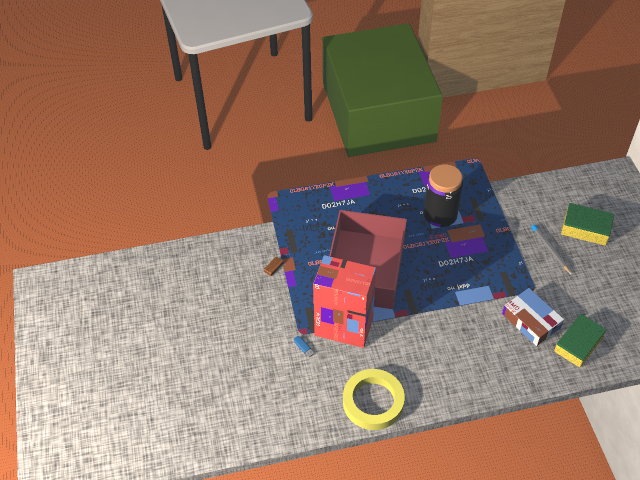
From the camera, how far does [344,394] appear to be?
1623 millimetres

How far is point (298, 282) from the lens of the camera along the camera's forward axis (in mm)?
1803

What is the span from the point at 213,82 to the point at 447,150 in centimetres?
91.8

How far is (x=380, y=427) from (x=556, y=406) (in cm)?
110.6

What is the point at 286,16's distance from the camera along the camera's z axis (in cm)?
289.5

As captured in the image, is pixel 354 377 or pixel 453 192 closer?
pixel 354 377

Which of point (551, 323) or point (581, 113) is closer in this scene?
point (551, 323)

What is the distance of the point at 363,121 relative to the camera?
3014 millimetres

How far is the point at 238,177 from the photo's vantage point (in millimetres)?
3090

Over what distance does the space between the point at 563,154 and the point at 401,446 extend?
1.253 meters

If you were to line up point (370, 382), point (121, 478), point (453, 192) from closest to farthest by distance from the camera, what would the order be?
point (121, 478), point (370, 382), point (453, 192)

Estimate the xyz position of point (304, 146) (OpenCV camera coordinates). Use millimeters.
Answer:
(-55, -329, 3175)

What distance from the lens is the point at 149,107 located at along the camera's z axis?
3.306 metres

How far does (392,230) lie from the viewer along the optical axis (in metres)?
1.848

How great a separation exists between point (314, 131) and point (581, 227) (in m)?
1.535

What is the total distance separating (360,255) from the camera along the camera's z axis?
1.838 meters

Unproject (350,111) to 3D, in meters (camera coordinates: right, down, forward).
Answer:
(0.100, -0.422, 2.964)

